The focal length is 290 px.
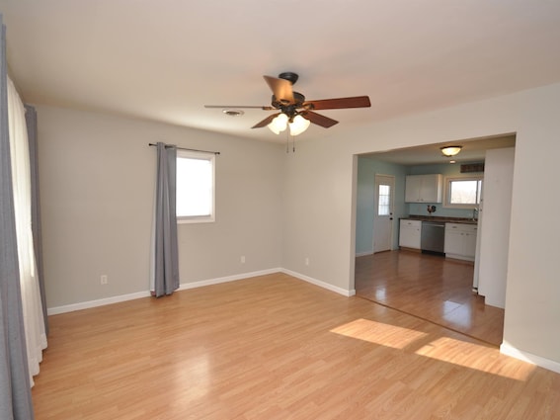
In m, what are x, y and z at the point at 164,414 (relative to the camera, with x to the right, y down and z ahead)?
(-0.78, 1.39, 1.98)

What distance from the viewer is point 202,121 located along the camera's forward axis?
3.96 m

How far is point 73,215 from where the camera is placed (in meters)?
3.71

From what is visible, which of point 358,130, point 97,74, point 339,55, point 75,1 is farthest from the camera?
point 358,130

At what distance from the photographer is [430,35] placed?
5.72 ft

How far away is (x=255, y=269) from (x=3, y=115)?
4332 millimetres

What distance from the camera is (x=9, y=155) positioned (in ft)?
4.85

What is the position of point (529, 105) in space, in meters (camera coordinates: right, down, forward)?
(2.28, -0.96, 2.50)

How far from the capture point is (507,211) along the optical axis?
145 inches

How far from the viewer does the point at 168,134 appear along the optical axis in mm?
4320

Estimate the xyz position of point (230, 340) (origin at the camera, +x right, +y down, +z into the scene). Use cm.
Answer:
(-51, 136, 300)

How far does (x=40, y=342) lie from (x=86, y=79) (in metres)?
2.43

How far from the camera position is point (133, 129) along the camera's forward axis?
4051 millimetres

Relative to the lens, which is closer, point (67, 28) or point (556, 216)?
point (67, 28)

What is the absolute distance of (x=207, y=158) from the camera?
4.76 metres

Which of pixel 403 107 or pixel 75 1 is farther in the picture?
pixel 403 107

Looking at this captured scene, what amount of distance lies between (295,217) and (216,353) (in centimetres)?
302

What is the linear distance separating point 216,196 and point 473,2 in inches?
160

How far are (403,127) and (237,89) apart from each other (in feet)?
6.96

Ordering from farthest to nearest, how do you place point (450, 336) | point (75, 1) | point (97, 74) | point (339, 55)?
point (450, 336)
point (97, 74)
point (339, 55)
point (75, 1)

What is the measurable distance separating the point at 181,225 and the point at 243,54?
3062mm

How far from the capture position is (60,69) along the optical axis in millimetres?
2485
